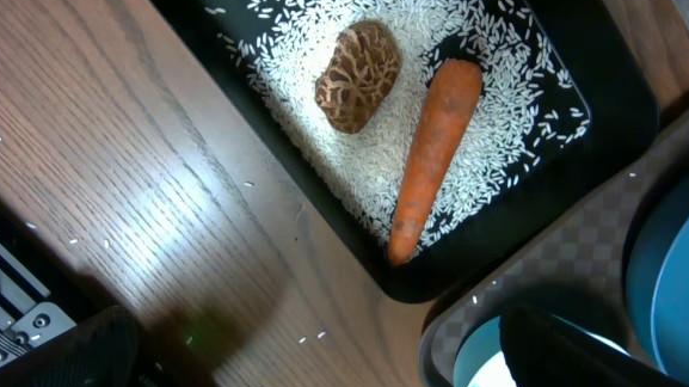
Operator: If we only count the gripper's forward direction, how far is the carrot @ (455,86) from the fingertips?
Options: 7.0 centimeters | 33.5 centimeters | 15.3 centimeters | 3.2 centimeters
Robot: 15.3 centimeters
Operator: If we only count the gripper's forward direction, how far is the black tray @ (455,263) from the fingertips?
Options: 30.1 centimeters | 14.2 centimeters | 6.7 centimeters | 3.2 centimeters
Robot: 14.2 centimeters
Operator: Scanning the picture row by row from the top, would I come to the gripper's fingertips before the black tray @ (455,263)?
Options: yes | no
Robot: no
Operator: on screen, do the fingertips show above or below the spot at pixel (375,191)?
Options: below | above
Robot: below
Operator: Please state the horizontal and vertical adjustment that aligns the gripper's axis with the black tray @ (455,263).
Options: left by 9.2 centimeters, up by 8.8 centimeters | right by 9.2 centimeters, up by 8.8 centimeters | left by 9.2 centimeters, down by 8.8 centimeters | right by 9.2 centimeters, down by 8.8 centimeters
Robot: right by 9.2 centimeters, down by 8.8 centimeters
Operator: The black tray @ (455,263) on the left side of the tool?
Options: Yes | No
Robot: No
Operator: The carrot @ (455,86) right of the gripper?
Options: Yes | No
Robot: Yes
